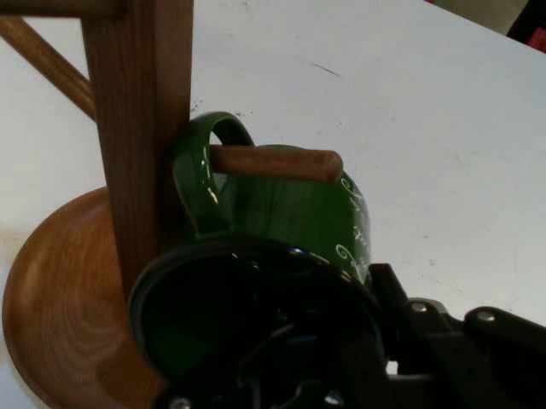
Q1. Which is nearest the camera out of pixel (x=41, y=128) and pixel (x=130, y=218)?
A1. pixel (x=130, y=218)

Q2. Of the two, pixel (x=48, y=387) and pixel (x=253, y=117), which one is farther back?
A2. pixel (x=253, y=117)

Q3. Hey, which is nearer the camera, pixel (x=466, y=244) or pixel (x=18, y=252)?
A3. pixel (x=18, y=252)

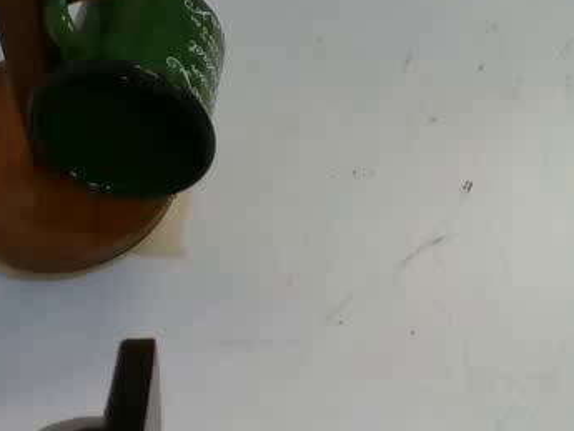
Q4. Which is nearest the camera out of pixel (x=253, y=75) and pixel (x=175, y=87)?
A4. pixel (x=175, y=87)

Q5. Of the two, pixel (x=260, y=173) and pixel (x=125, y=182), which one is farther back?
A5. pixel (x=260, y=173)

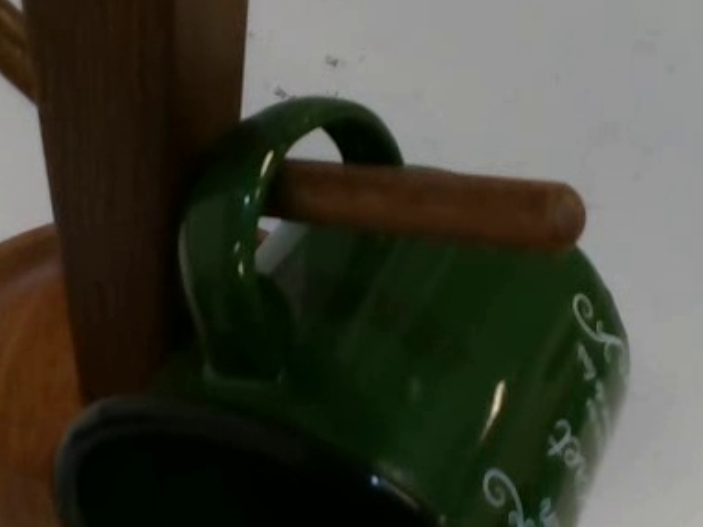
Q6. Which is nearest the camera out of pixel (x=612, y=324) and pixel (x=692, y=37)?
A6. pixel (x=612, y=324)

Q7. Of the two, pixel (x=90, y=265) and pixel (x=386, y=485), which one is farther back?
A7. pixel (x=90, y=265)

